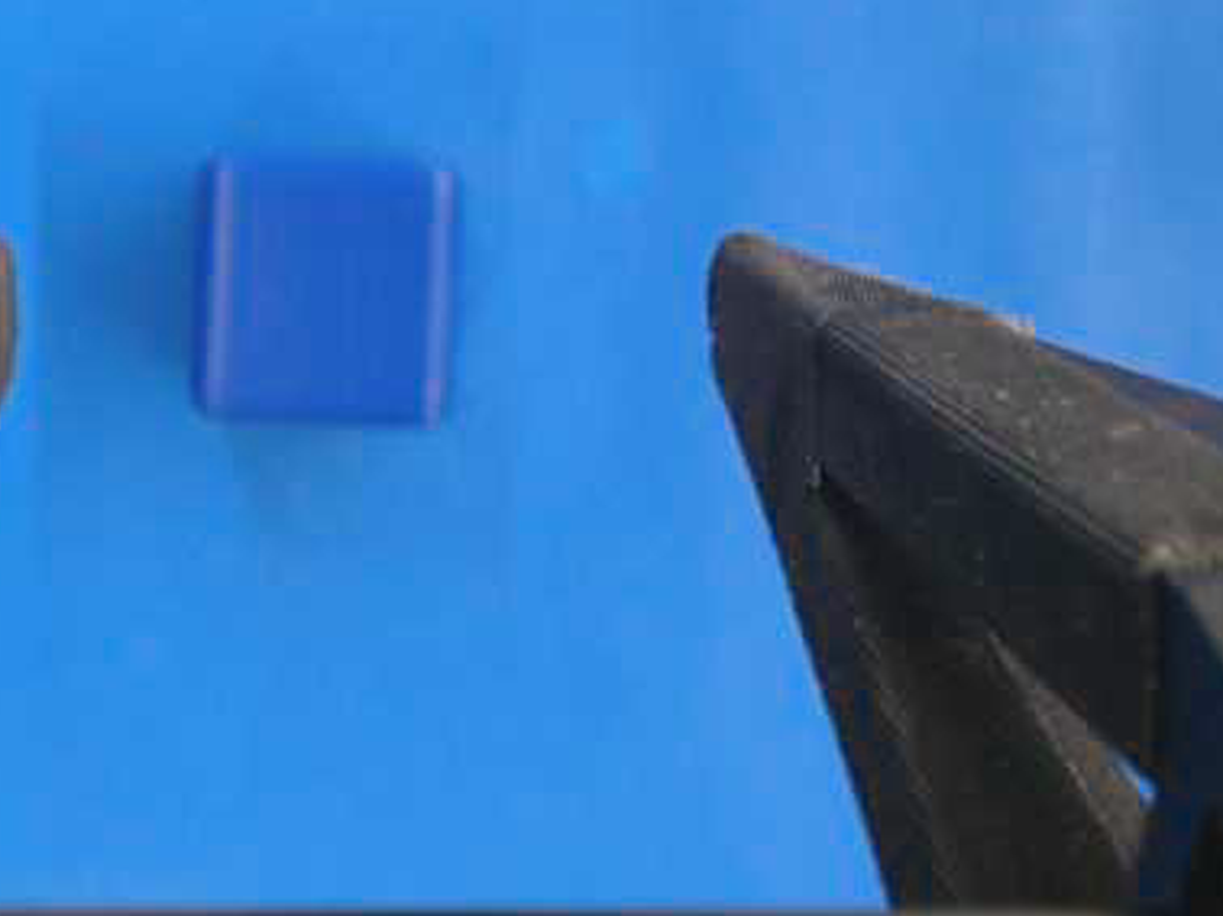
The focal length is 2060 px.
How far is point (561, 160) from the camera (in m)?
0.353
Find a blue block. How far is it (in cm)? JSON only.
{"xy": [321, 296], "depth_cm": 31.2}
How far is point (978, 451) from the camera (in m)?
0.109
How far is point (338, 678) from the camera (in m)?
0.348
